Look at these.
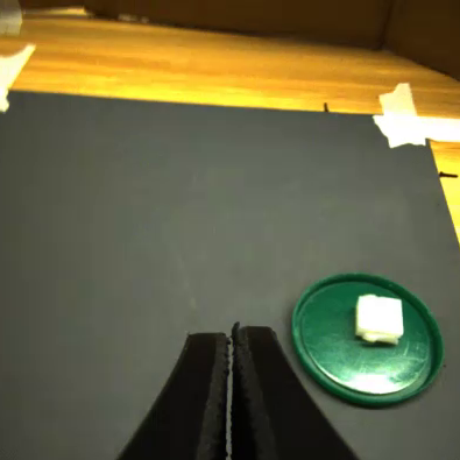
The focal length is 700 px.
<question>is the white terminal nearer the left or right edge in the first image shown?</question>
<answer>right</answer>
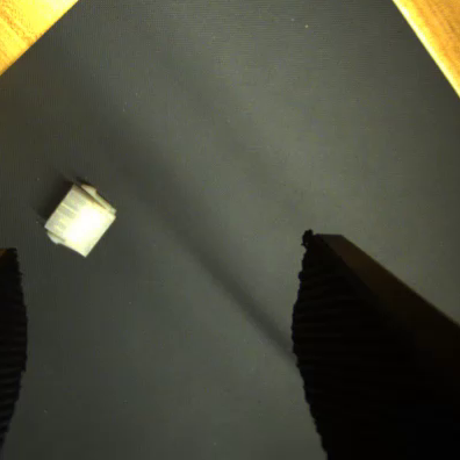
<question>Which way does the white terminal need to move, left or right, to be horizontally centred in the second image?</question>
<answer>right</answer>
